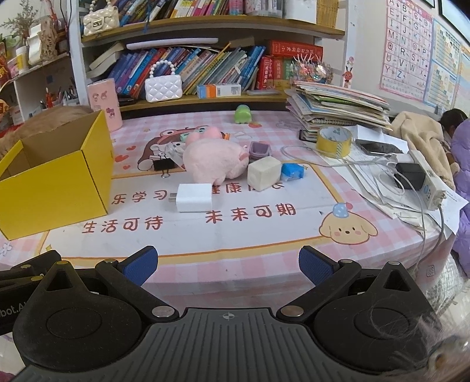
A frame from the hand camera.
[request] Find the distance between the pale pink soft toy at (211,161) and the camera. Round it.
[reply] Somewhere near 33 cm.
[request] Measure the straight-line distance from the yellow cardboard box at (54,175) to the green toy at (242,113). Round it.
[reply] Somewhere around 48 cm.
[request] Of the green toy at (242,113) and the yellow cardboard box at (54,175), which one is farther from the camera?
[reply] The green toy, by depth.
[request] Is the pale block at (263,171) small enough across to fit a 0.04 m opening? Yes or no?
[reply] no
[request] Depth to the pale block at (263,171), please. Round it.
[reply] Estimated at 33 cm.
